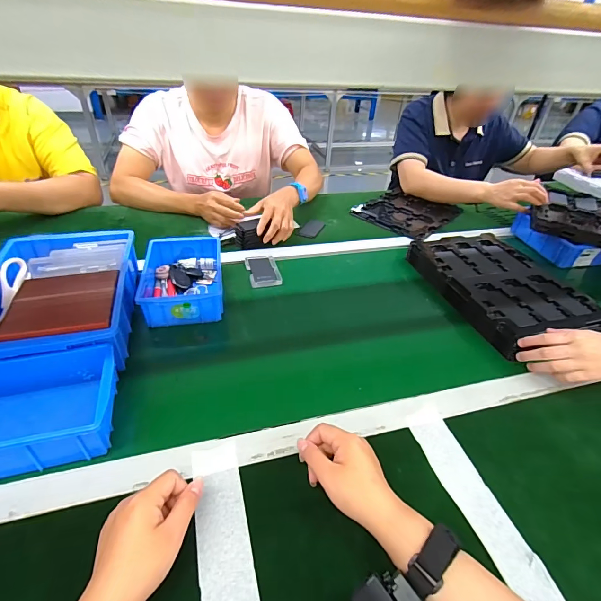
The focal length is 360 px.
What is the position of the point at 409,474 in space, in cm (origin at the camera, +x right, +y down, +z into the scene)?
(12.8, 20.6, 42.5)

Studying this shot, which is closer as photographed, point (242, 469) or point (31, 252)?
point (242, 469)

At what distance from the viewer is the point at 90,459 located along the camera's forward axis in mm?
414

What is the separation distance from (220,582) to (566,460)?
1.418 feet

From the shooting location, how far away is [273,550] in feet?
1.16

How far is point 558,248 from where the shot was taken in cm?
85.0

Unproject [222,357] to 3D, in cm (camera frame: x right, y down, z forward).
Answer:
(-12.8, 9.4, 58.8)

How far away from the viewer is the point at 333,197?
1079mm

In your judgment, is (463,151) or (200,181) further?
(463,151)

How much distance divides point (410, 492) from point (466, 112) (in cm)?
118.6

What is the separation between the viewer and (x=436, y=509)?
396mm

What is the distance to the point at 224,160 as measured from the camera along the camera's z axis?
103.9cm

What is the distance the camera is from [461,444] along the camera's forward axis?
0.46 m

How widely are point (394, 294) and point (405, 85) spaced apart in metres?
0.96

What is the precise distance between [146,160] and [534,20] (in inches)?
37.99

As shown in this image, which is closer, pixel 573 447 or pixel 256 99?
pixel 573 447

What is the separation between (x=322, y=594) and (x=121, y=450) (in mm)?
279

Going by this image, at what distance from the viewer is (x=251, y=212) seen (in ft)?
2.77

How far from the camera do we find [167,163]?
1015mm

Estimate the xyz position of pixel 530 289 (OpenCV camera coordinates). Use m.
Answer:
(0.448, -0.021, 0.701)

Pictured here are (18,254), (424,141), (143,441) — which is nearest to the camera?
(143,441)

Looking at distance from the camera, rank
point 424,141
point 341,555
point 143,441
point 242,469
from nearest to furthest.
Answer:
point 341,555 < point 242,469 < point 143,441 < point 424,141

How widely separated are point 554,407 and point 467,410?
0.460 ft
